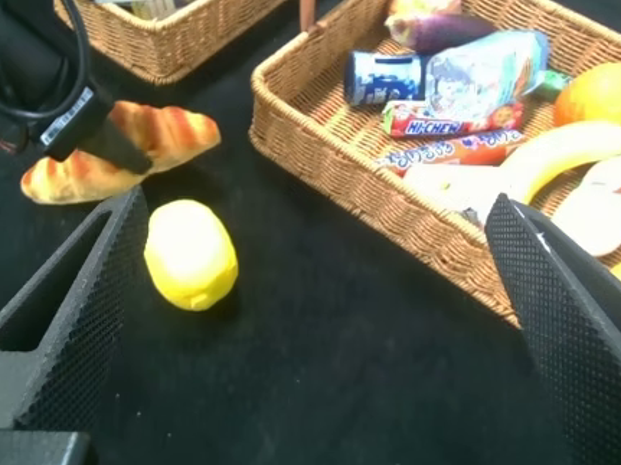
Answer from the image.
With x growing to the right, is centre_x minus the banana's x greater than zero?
no
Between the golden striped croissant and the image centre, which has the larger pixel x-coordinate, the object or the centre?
the centre
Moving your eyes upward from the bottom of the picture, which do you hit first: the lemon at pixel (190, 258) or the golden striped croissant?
the lemon
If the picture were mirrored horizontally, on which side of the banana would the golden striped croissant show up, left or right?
right
